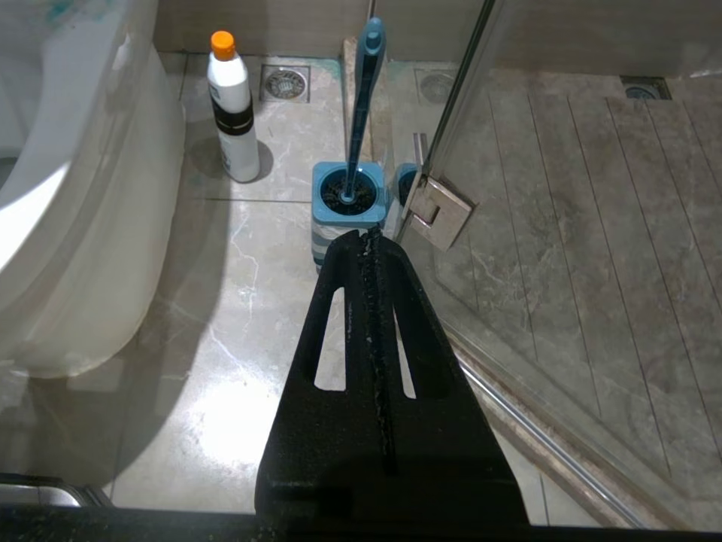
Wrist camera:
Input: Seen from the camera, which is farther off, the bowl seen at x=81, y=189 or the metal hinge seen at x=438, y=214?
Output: the metal hinge
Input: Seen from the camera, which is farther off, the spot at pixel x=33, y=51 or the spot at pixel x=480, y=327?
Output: the spot at pixel x=480, y=327
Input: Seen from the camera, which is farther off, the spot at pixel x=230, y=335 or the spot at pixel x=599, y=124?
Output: the spot at pixel x=230, y=335
